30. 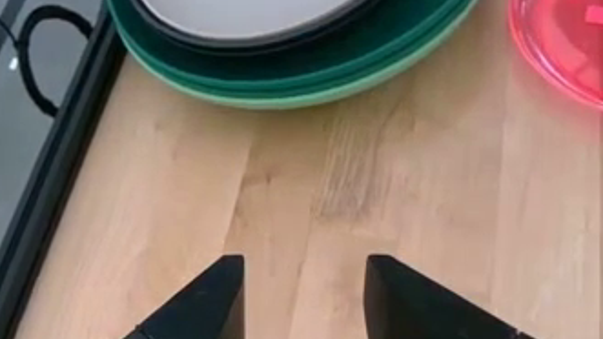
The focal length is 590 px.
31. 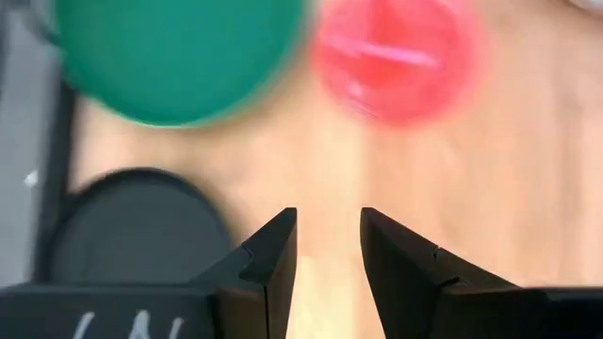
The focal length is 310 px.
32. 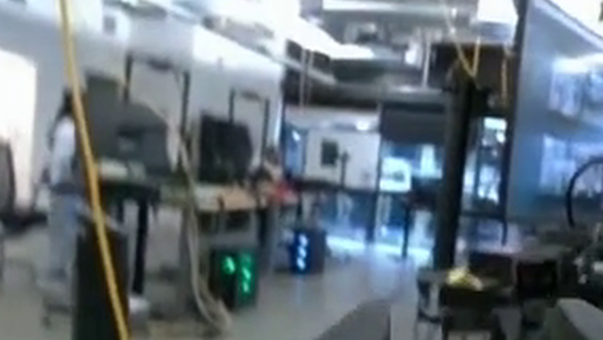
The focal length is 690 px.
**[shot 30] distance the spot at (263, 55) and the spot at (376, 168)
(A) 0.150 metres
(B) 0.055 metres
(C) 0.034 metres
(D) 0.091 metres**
(D)

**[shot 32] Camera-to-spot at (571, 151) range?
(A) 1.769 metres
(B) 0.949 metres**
(A)

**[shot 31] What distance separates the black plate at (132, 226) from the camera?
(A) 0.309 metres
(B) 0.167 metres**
(A)

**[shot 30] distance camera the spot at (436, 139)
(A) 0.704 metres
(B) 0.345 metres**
(B)

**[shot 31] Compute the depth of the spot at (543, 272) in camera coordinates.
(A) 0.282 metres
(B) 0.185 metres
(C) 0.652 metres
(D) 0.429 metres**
(A)

